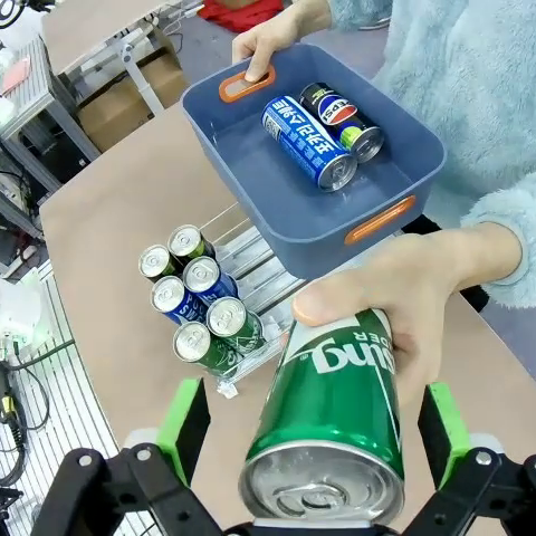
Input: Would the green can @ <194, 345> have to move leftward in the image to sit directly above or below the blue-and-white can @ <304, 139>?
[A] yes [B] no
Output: [B]
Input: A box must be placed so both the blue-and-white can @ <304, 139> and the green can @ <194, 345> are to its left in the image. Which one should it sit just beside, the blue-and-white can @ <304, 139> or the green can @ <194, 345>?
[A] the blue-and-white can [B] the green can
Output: [A]
